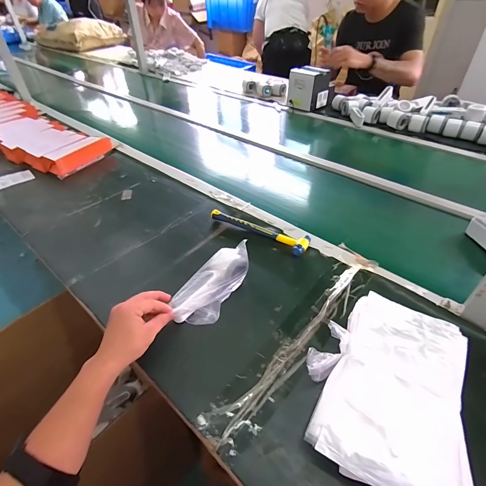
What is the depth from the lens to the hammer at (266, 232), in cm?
68.7
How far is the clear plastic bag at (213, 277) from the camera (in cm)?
54.2
